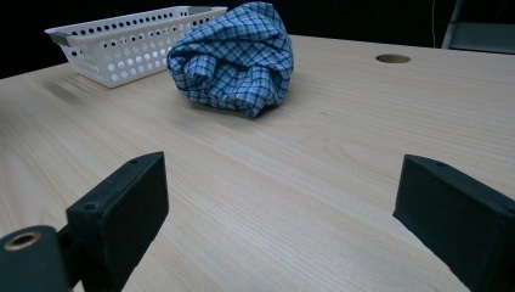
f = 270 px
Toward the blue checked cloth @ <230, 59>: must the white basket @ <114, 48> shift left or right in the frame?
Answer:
Right.
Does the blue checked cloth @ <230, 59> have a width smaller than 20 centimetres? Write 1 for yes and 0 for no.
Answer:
1
